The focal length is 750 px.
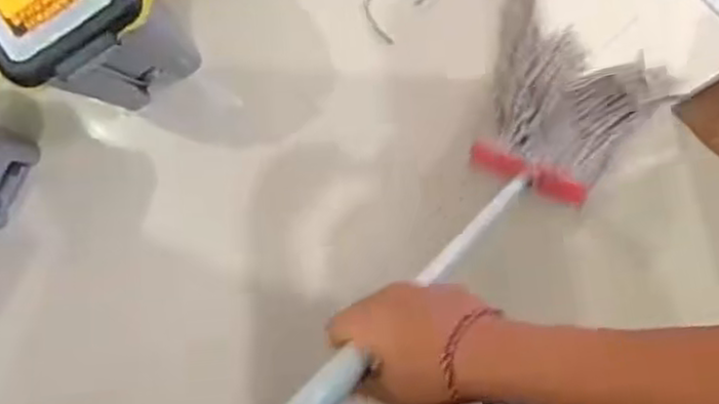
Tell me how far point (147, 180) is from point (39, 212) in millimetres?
174

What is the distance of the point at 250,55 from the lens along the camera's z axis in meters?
1.281

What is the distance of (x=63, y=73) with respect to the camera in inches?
37.01

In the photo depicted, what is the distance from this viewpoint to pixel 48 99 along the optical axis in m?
1.262

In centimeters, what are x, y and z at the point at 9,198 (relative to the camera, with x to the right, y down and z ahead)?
(-56.4, -1.0, 126.0)

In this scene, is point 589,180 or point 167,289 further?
point 167,289

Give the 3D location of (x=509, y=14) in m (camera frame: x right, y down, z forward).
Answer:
(0.242, -0.303, 1.171)

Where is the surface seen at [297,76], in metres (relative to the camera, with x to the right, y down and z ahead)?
(-0.105, -0.218, 1.280)

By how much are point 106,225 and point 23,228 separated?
12.6cm

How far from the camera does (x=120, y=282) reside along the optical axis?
52.53 inches

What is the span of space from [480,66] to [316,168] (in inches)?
12.64

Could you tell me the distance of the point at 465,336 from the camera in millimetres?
442

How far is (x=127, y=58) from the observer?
125.3 centimetres

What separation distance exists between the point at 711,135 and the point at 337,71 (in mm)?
610

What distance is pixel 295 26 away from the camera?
4.139ft

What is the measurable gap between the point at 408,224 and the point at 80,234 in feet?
1.821

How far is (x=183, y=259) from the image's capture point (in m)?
1.347

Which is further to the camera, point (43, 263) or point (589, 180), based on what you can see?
point (43, 263)

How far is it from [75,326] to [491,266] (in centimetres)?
71.1

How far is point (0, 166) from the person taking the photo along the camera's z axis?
1.234 metres

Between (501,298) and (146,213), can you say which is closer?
(501,298)
